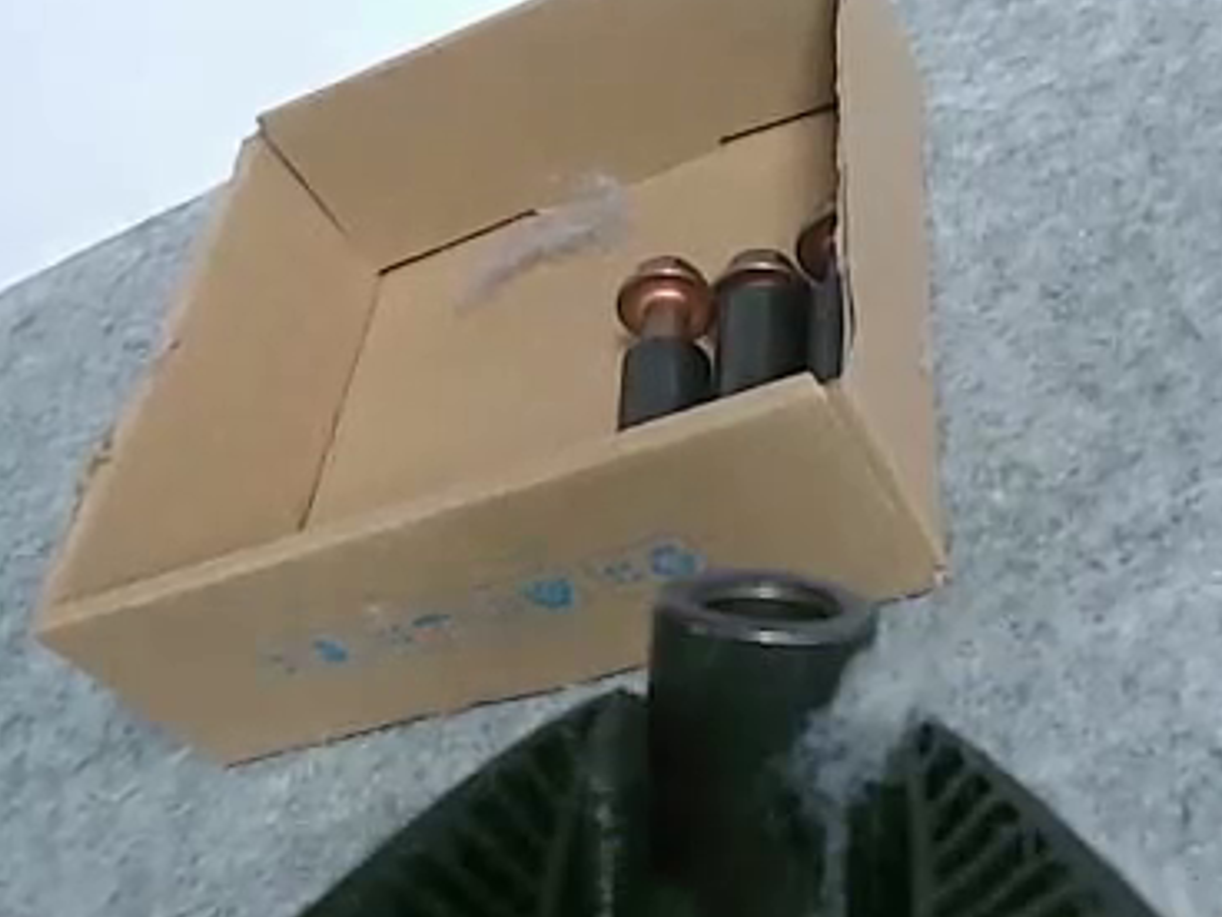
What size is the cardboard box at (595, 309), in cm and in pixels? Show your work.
Physical span ≈ 15.6 cm
Edges: (111, 438), (920, 224)
Span in pixels = sqrt((920 - 111)^2 + (438 - 224)^2) = 837 px
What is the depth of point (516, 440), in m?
0.32
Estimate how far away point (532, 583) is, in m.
0.24
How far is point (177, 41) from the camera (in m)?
0.43
